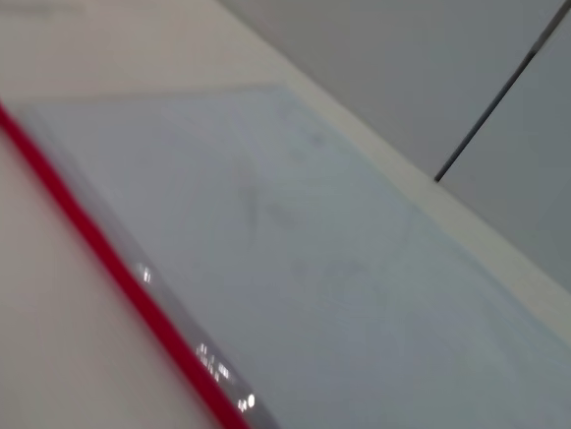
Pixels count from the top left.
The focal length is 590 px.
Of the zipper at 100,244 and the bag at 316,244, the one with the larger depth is the bag.
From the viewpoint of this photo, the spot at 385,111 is 47.9 centimetres away.
